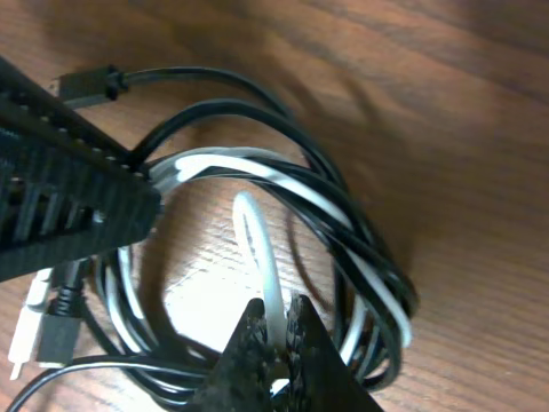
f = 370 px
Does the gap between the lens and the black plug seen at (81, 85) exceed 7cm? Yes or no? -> yes
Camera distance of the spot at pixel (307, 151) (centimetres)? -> 13.4
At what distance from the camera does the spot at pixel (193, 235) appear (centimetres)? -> 15.4
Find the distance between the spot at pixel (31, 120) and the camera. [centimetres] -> 6.6
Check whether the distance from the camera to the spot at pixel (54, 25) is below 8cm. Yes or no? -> no
